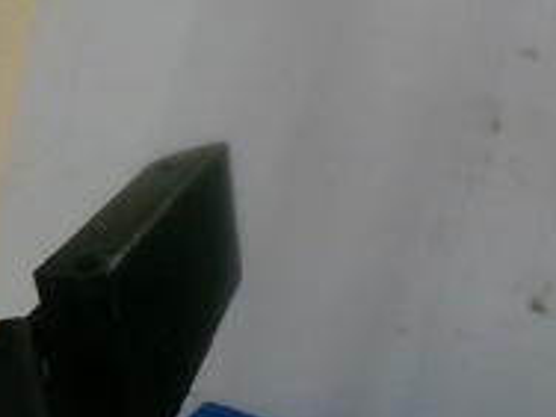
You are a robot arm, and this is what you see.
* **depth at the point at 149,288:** 7.9 centimetres
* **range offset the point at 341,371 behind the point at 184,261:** 19.4 centimetres
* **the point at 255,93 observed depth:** 27.7 centimetres
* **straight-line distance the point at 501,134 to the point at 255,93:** 10.5 centimetres
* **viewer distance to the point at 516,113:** 24.4 centimetres
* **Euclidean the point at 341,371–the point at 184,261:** 20.8 centimetres
